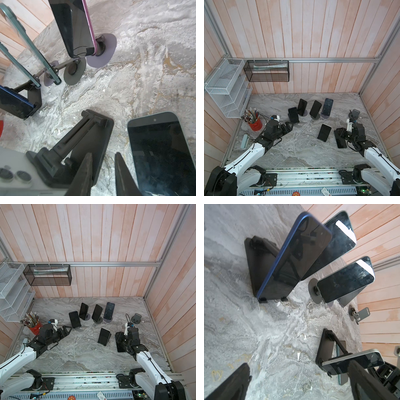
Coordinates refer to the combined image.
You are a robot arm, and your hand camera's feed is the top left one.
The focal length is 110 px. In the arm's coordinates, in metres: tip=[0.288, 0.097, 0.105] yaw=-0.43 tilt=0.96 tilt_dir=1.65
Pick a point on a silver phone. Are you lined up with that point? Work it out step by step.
Silver phone: pixel (4, 169)
Spot straight below the gripper: (134, 149)
Gap right in the image ≈ -0.084 m
Gap up in the image ≈ -0.011 m
Image right, in the arm's axes = (cos(yaw), sin(yaw)) = (cos(-0.43), sin(-0.43)) = (0.909, -0.417)
Image up, in the arm's axes = (-sin(yaw), cos(yaw)) = (0.417, 0.909)
Move = gap right × image right + gap up × image up = -0.084 × (0.909, -0.417) + (-0.011) × (0.417, 0.909) = (-0.081, 0.025) m
New position = tip + move = (0.288, 0.097) + (-0.081, 0.025) = (0.207, 0.122) m
Distance to move = √((-0.081)² + 0.025²) = 0.085 m
Lined up (within 0.02 m)? 0.085 ≥ 0.02, so no
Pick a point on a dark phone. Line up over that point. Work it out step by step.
Dark phone: pixel (162, 152)
Spot straight below the gripper: (134, 149)
Gap right in the image ≈ 0.036 m
Gap up in the image ≈ -0.002 m
Image right, in the arm's axes = (cos(yaw), sin(yaw)) = (cos(-0.43), sin(-0.43)) = (0.909, -0.417)
Image up, in the arm's axes = (-sin(yaw), cos(yaw)) = (0.417, 0.909)
Move = gap right × image right + gap up × image up = 0.036 × (0.909, -0.417) + (-0.002) × (0.417, 0.909) = (0.032, -0.017) m
New position = tip + move = (0.288, 0.097) + (0.032, -0.017) = (0.320, 0.080) m
Distance to move = √(0.032² + (-0.017)²) = 0.036 m
Lined up before the move (within 0.02 m)? 0.036 ≥ 0.02, so no
